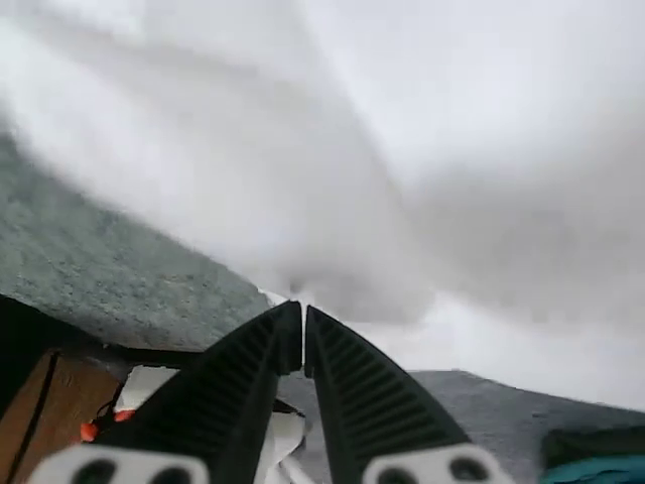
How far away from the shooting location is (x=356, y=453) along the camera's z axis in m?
0.082

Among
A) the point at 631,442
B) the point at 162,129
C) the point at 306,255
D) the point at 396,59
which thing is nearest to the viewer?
the point at 396,59

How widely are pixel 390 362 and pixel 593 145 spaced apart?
66 millimetres

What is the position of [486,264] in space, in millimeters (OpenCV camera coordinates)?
(46, 7, 137)

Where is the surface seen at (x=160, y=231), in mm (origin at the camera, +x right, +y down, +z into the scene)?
(-58, -4, 153)

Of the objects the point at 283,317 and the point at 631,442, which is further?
the point at 631,442

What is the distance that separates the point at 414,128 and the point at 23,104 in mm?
102

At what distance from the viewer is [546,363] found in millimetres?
174

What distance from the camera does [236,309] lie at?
185 millimetres

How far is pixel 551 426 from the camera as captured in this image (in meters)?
0.214

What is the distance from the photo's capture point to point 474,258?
0.135 metres

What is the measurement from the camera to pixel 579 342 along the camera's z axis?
6.25 inches

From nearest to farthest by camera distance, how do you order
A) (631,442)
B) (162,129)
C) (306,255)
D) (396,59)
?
(396,59) → (162,129) → (306,255) → (631,442)

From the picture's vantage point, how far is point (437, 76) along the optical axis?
3.65 inches

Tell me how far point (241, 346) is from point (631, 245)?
0.104m

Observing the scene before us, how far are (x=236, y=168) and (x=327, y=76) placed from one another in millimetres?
40

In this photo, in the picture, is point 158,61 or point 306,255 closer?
point 158,61

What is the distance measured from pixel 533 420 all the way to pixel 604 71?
178 millimetres

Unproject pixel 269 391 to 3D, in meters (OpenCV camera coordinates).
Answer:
(-0.015, 0.036, 0.108)

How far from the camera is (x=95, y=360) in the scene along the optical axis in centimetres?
25.7

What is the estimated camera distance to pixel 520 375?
0.184 meters

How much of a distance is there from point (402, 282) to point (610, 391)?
0.103 metres

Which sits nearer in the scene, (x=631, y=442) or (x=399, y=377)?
(x=399, y=377)
